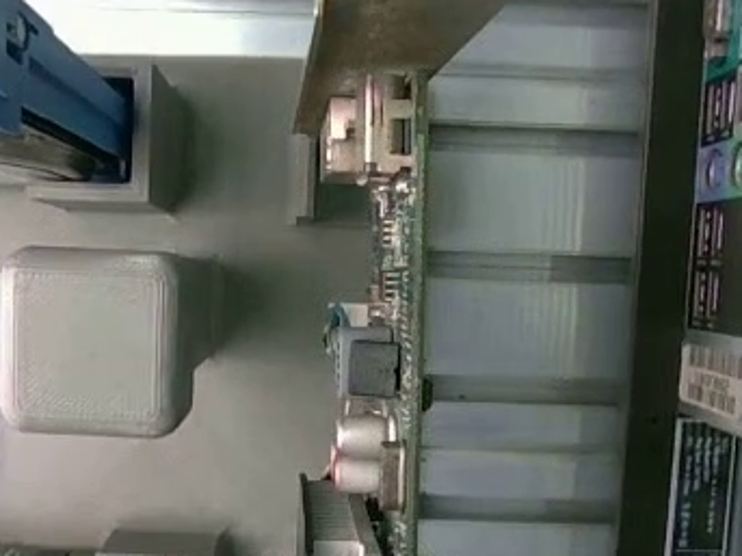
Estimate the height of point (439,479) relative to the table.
0.0 in.
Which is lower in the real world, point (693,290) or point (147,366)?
Point (693,290).
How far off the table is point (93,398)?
5.7 in.
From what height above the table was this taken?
10.7 in.
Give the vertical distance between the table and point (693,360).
0.9 in.
